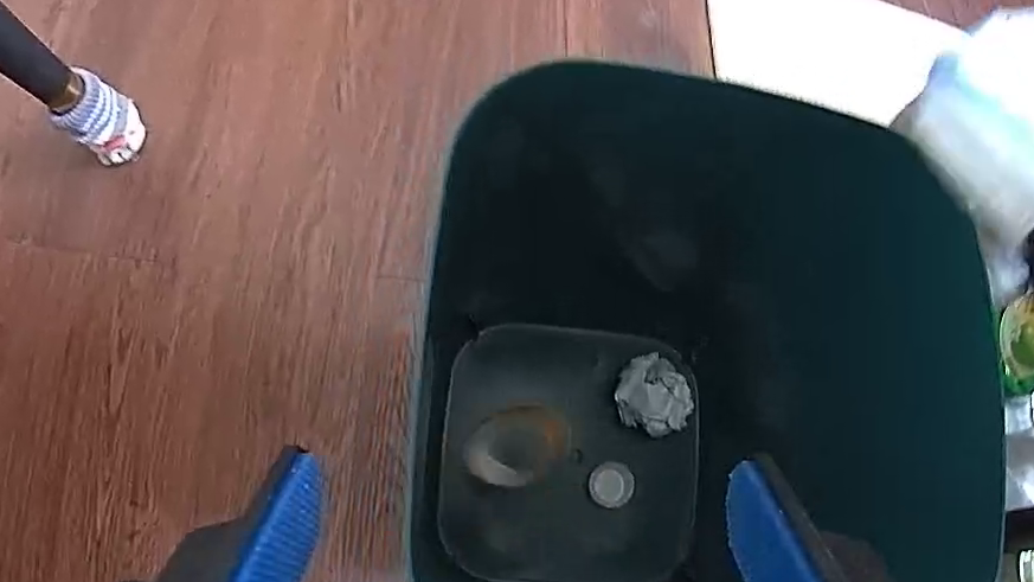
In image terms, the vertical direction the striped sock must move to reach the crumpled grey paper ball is down.
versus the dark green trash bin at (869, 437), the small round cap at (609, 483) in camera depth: farther
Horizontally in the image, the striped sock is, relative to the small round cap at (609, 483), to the left.
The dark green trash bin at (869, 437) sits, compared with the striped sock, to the right in the photo.
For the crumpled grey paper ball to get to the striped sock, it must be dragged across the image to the left.
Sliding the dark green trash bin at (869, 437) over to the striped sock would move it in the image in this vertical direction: up.
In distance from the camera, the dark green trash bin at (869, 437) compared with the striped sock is closer.
